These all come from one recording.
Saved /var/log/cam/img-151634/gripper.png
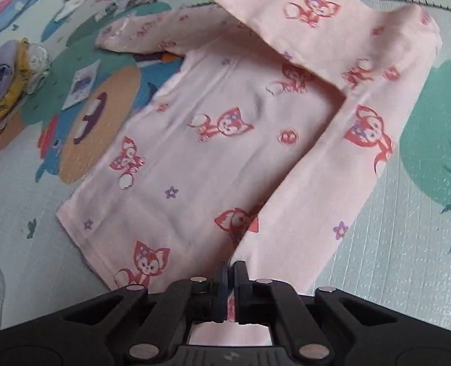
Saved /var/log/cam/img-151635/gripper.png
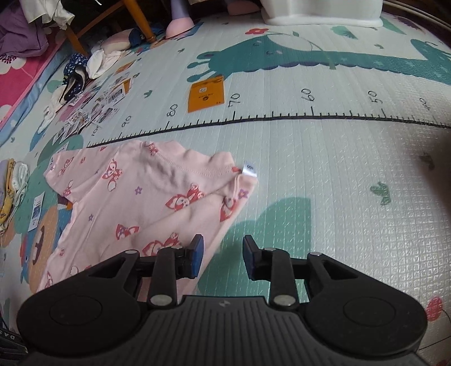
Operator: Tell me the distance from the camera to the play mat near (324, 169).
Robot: 7.5 in
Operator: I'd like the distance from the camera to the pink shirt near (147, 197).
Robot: 9.2 in
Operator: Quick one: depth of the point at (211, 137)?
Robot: 10.0 in
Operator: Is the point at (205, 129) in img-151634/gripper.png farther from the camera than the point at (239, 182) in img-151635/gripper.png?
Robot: yes
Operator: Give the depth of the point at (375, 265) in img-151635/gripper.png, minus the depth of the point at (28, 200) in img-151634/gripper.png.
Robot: -7.3 in
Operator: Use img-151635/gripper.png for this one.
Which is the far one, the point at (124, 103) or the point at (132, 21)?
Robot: the point at (132, 21)
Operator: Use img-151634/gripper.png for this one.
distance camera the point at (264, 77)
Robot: 10.2 in
